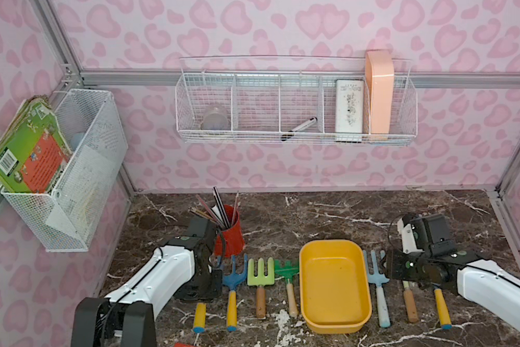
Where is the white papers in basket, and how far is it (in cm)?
(75, 211), 83.7 cm
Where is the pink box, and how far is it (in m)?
(379, 65), 0.835 m
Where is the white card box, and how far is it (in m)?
(349, 94), 0.935 m
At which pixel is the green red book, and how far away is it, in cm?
(31, 153), 73.4 cm
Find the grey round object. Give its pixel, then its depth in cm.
(214, 120), 99.0 cm
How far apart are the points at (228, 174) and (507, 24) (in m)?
0.833
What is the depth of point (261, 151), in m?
1.169
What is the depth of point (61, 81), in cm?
92.0
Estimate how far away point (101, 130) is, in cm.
95.5
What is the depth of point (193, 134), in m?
1.026
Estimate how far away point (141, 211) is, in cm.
119.4
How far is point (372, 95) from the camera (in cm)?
85.1
